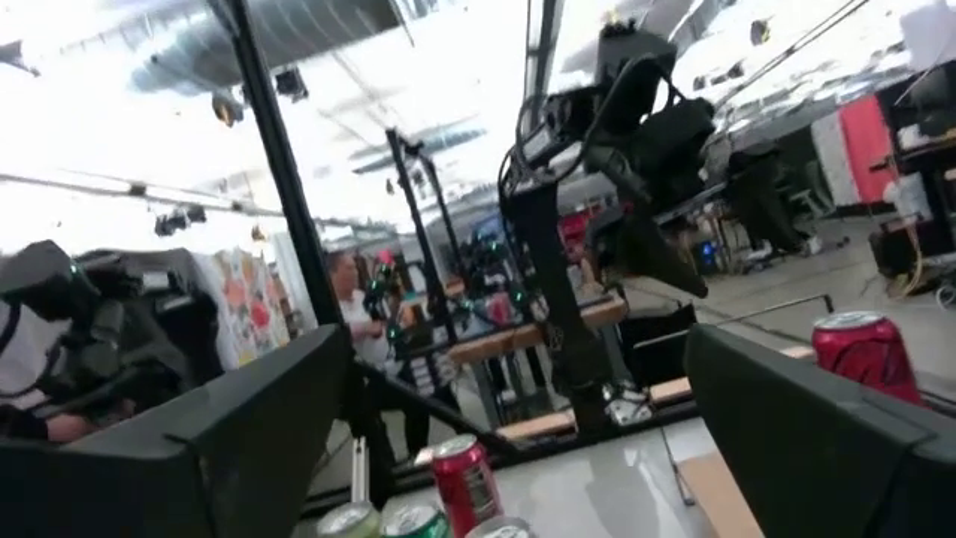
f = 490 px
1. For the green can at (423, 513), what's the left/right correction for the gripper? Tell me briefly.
Laterally, the green can at (423, 513) lies away from the gripper tips by 57 millimetres left.
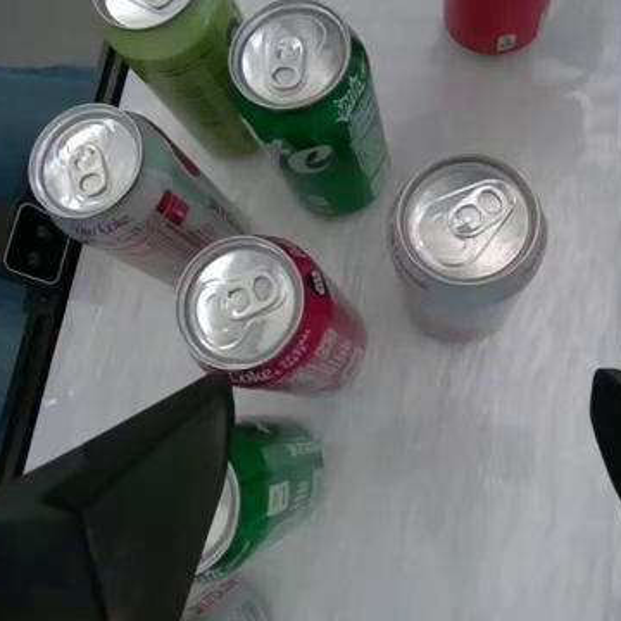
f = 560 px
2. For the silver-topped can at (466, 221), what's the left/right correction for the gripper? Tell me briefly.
Laterally, the silver-topped can at (466, 221) lies away from the gripper tips by 29 millimetres right.
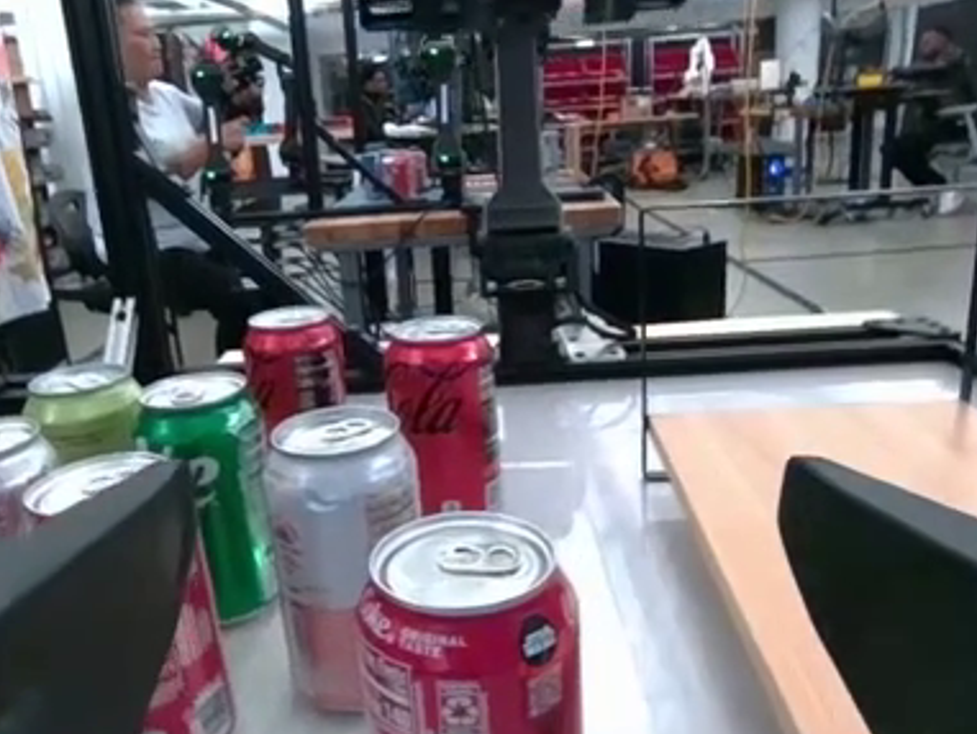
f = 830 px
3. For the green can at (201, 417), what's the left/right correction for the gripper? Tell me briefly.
Laterally, the green can at (201, 417) lies away from the gripper tips by 116 millimetres left.
